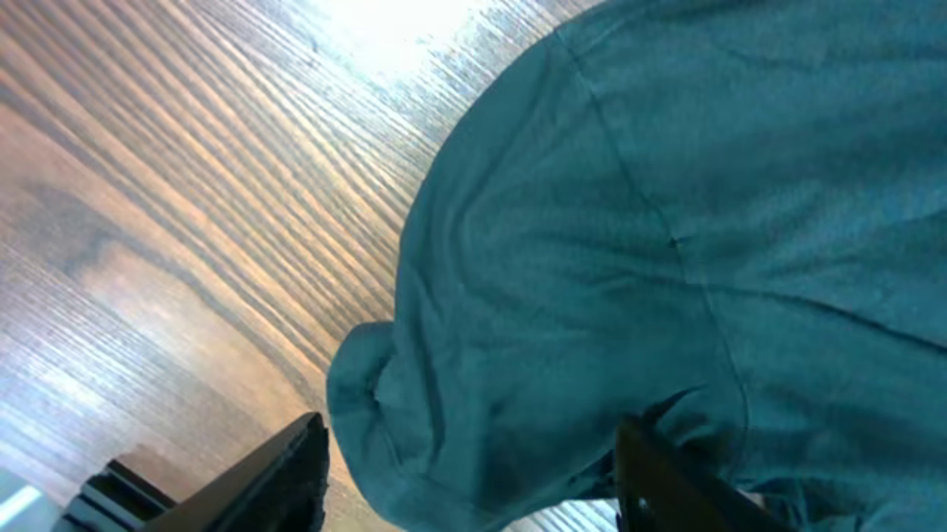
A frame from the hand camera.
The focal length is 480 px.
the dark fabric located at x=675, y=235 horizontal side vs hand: Right.
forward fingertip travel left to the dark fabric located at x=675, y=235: 4.7in.
